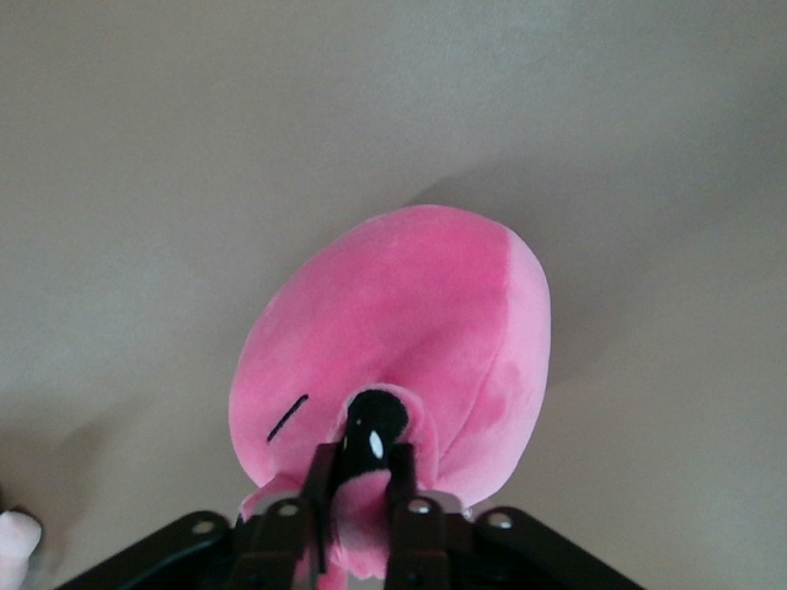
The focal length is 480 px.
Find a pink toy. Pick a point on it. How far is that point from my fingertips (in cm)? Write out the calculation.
Where the fingertips would meet: pixel (365, 470), depth ≈ 16.4 cm
Pink toy: pixel (408, 334), depth ≈ 17.0 cm
Ahead = object depth - fingertip depth = 17.0 - 16.4 = 0.6 cm
Right of the fingertips ≈ 1.5 cm
Down from the fingertips ≈ -4.6 cm
Straight-line distance = √(ahead² + right² + down²) = √(0.6² + 1.5² + (-4.6)²) = 4.9 cm
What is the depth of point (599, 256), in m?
0.30
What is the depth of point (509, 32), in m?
0.26
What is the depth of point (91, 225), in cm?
32.4
